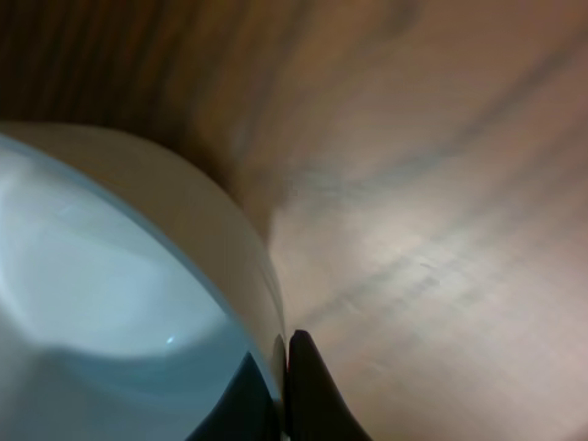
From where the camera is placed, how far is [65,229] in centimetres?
11.5

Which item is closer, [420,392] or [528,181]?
[528,181]

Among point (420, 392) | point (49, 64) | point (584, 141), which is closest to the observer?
point (49, 64)

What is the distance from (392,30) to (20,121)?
0.100 m

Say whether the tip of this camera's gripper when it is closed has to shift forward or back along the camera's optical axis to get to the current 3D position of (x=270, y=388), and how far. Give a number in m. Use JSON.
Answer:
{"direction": "back", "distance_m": 0.025}

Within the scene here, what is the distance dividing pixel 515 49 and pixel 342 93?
0.156 feet

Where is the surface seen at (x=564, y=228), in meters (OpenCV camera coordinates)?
(0.090, 0.003, 0.134)

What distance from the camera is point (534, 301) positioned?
0.483 ft

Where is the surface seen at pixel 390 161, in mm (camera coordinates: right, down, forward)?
(28, -18, 119)

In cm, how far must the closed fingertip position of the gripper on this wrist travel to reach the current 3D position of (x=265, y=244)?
4.3

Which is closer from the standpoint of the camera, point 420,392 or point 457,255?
point 457,255

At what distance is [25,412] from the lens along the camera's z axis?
0.120m

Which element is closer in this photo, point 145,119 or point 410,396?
point 145,119

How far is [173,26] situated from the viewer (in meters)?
0.098

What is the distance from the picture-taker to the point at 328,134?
0.374 feet

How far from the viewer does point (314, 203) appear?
0.404ft

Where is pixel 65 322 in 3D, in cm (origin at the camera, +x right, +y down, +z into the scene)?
(-7.5, 3.4, 12.7)

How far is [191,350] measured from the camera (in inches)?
5.13

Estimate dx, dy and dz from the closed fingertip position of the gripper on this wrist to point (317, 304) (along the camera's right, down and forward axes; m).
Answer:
(0.012, -0.005, 0.046)

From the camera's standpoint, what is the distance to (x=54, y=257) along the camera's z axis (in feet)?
0.389

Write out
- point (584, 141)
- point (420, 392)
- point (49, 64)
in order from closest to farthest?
point (49, 64)
point (584, 141)
point (420, 392)

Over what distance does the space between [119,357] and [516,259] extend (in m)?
0.139

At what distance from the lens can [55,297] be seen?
0.406ft

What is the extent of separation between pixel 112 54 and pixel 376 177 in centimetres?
8.0

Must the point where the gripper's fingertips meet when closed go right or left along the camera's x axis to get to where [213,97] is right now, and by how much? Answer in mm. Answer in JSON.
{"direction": "left", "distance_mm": 18}

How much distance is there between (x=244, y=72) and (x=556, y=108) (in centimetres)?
9.0
